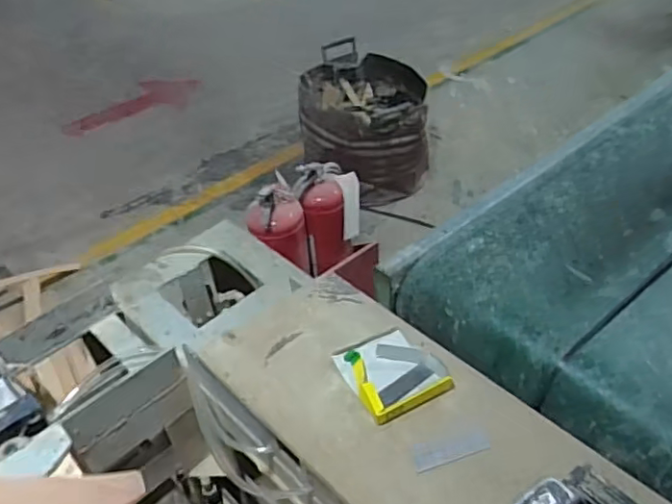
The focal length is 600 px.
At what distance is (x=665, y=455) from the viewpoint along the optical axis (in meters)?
0.880

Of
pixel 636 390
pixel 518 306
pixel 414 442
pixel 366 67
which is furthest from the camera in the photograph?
pixel 366 67

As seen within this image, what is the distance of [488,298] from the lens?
1.088 metres

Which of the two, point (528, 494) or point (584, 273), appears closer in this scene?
point (528, 494)

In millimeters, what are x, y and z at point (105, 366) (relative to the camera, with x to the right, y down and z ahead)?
(-389, 194, 1026)

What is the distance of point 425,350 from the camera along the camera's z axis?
2.956 ft

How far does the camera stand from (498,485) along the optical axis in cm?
71.7

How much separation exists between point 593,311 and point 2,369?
37.72 inches

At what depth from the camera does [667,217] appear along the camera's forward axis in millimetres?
1162

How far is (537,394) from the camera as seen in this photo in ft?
3.260

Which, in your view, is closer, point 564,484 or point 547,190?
point 564,484

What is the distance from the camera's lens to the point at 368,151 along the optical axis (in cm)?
225.4

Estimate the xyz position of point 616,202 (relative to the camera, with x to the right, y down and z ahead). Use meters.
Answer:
(0.588, -0.104, 1.234)

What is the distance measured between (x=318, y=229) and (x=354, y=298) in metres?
0.703

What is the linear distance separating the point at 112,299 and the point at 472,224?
0.723 m

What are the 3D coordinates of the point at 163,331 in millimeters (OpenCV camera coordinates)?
(-306, 141, 1078)

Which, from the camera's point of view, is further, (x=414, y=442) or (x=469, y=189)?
(x=469, y=189)

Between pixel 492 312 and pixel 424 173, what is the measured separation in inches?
60.23

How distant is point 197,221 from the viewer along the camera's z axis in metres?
2.391

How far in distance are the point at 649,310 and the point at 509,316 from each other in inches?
9.34

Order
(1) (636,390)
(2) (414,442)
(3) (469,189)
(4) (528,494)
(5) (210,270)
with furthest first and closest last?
1. (3) (469,189)
2. (5) (210,270)
3. (1) (636,390)
4. (2) (414,442)
5. (4) (528,494)

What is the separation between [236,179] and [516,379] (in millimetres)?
1915

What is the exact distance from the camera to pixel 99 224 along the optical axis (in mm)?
2531
